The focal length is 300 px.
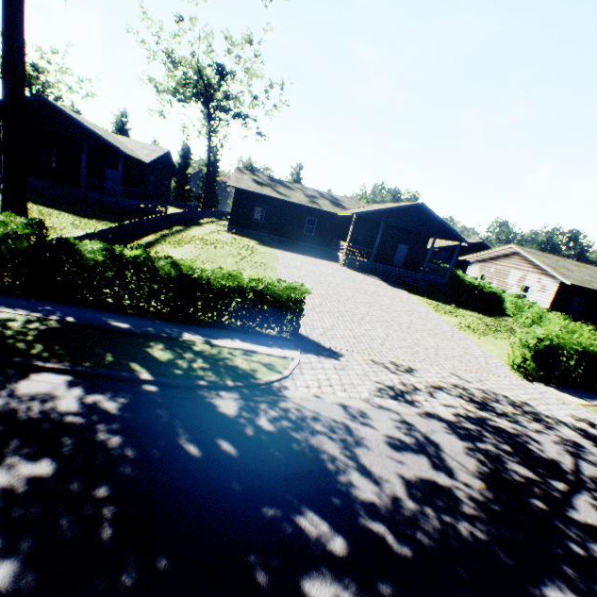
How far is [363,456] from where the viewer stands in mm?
5699

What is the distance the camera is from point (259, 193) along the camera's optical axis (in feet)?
87.5

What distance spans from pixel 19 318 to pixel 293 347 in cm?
711

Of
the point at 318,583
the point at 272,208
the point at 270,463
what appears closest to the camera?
the point at 318,583

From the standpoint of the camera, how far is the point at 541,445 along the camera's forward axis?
25.1ft

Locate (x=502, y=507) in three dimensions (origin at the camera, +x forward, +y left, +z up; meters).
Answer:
(5.28, -3.55, -3.64)

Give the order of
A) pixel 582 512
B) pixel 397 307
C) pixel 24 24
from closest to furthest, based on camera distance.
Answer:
pixel 582 512 < pixel 24 24 < pixel 397 307

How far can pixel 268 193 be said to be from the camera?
27028 mm

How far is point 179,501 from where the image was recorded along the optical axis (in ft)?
13.2

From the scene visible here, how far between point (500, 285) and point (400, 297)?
596 inches

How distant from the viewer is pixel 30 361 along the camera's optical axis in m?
5.87

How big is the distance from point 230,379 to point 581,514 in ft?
23.8

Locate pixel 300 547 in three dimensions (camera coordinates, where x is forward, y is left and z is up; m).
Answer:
(3.81, -0.02, -3.13)

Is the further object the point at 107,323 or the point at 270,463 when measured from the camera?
the point at 107,323

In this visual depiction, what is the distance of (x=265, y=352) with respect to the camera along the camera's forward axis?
28.9 feet

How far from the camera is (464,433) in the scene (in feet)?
24.0

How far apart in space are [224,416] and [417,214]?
24.5 meters

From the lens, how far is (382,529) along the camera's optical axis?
432cm

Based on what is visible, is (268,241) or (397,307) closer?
(397,307)

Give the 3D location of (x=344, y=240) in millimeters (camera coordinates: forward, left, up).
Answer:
(30163, -4610, 5892)

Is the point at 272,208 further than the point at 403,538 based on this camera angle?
Yes

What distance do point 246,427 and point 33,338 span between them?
5.22 meters

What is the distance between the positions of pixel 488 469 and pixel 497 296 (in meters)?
24.8
